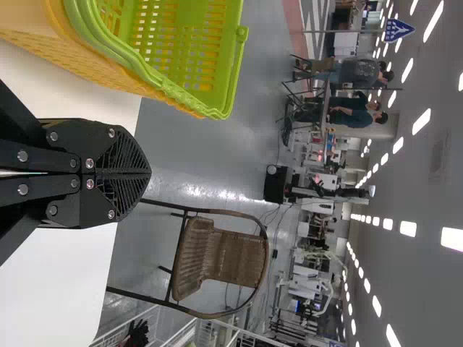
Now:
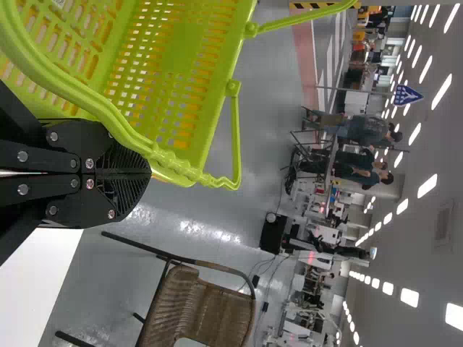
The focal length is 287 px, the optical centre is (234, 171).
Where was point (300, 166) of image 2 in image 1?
[295, 117]
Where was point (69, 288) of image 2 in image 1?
hidden
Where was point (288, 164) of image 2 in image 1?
[283, 116]
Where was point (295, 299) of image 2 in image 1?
[301, 245]
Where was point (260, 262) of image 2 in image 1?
[266, 213]
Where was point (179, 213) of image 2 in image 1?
[186, 173]
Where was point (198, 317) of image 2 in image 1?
[218, 261]
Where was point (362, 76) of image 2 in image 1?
[350, 14]
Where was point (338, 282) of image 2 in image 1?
[341, 225]
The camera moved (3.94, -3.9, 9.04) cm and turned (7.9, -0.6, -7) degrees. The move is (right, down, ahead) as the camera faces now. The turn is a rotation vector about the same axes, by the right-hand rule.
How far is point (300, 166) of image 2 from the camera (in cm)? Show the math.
In image 1: (295, 117)
Lens distortion: small
Without the rotation = (295, 117) rotated by (-7.9, 0.6, 7) degrees = (301, 165)
Shift in x = 301 - 300 = 1 px, too small to triangulate
Depth ≈ 561.6 cm
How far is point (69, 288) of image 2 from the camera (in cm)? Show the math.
In image 1: hidden, so can't triangulate
Depth ≈ 131.4 cm
